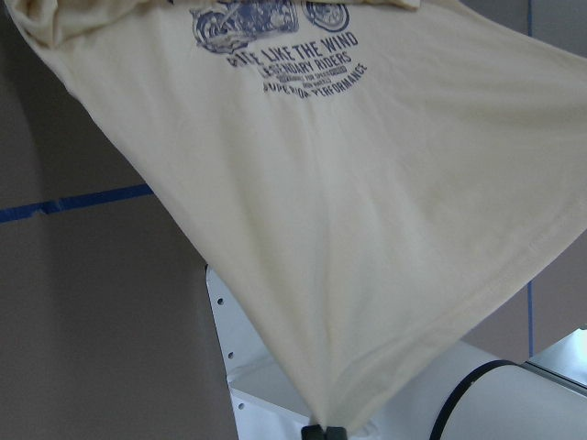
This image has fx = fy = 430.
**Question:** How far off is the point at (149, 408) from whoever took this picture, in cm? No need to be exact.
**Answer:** It's 38cm away.

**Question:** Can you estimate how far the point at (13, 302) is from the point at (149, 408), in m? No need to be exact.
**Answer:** Approximately 0.15m.

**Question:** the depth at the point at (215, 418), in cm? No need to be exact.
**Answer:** The point at (215, 418) sits about 42cm away.

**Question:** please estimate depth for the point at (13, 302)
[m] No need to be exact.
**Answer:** Looks like 0.32m.

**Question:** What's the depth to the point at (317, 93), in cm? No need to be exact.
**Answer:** Roughly 39cm.

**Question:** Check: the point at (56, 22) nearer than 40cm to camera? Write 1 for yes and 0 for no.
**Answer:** 1

